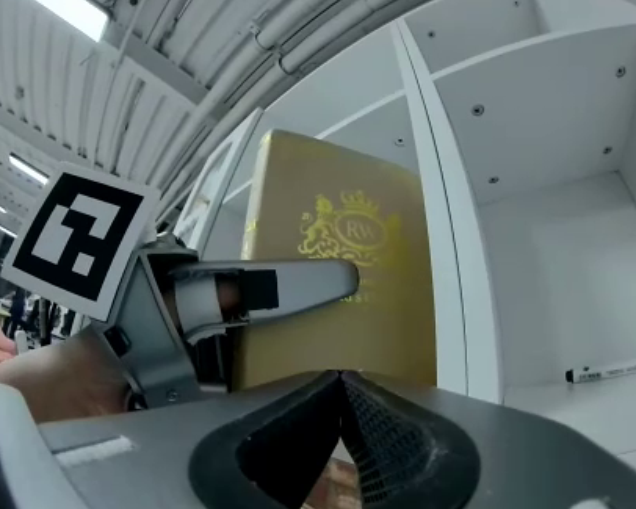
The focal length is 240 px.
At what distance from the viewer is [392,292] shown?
0.563 feet

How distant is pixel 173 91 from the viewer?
4.305ft

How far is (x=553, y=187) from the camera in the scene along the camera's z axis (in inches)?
10.43

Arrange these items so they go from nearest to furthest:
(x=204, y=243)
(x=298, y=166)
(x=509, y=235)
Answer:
1. (x=298, y=166)
2. (x=509, y=235)
3. (x=204, y=243)

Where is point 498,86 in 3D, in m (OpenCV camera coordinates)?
(0.190, -0.180, 0.178)

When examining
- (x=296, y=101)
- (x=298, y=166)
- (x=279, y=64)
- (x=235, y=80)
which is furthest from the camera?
(x=235, y=80)

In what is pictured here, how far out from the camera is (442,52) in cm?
36.5

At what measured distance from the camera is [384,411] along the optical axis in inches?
2.89

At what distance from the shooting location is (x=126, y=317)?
82mm

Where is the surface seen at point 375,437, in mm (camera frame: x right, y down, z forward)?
(21, 72, 78)

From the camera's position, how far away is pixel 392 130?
0.868ft

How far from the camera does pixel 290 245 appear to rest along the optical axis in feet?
0.51

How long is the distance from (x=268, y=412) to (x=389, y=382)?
52 millimetres

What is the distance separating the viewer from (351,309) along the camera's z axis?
155 mm

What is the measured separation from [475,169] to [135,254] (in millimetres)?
378

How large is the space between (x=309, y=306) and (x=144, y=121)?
263.7cm

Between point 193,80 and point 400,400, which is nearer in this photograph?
point 400,400

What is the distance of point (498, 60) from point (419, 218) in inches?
7.41

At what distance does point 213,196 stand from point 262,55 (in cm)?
96.9

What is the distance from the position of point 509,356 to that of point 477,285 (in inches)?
10.43

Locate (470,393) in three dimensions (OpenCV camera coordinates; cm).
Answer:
(7.2, 6.8, 9.2)

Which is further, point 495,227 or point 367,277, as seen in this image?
point 495,227

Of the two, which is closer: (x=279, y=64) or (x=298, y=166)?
(x=298, y=166)
